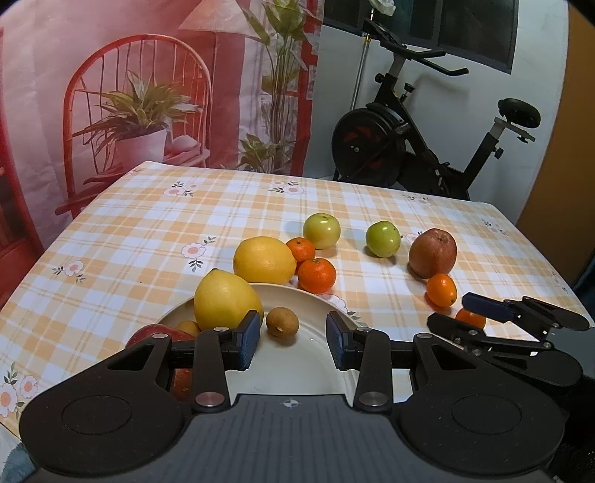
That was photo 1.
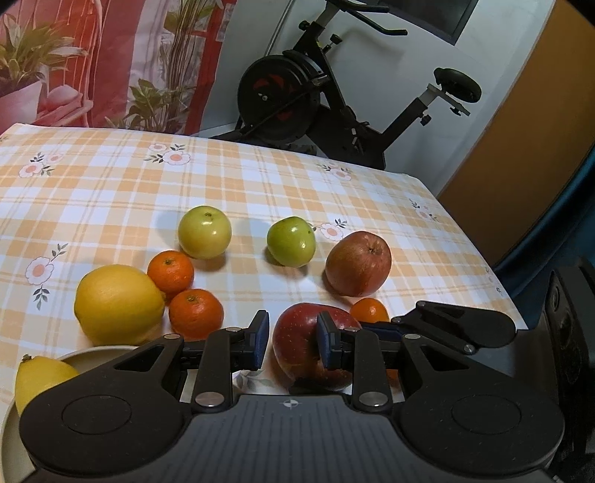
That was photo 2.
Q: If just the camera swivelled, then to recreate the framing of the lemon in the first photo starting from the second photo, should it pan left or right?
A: left
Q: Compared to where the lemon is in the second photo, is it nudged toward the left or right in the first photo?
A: right
